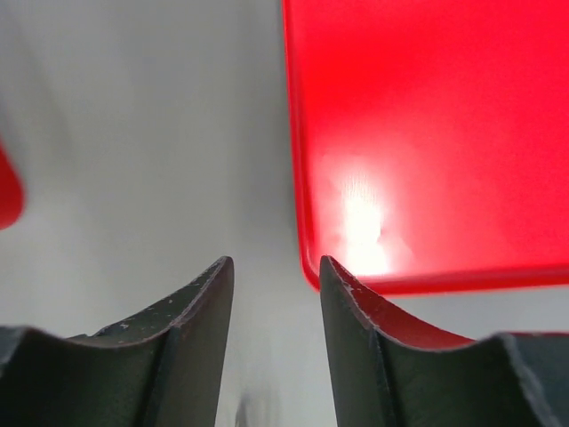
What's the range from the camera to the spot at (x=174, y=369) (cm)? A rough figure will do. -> Around 6 cm
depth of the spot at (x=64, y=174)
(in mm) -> Around 186 mm
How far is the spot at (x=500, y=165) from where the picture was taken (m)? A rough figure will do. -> Around 0.18 m
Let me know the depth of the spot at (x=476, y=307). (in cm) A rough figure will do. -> Around 20 cm
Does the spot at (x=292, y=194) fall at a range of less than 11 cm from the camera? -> No
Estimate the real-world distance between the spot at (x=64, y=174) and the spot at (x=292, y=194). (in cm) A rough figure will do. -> Around 12 cm
